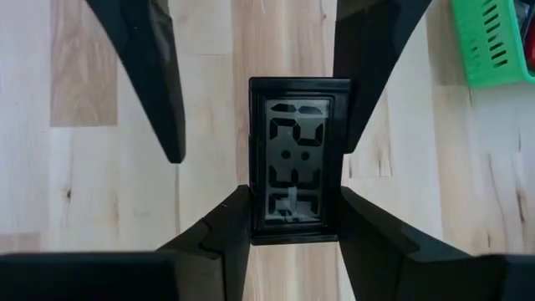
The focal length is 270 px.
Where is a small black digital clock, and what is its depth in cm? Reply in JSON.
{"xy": [298, 105], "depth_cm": 9.4}
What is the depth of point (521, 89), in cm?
25.5
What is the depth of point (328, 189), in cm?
10.0
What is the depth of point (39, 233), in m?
0.191
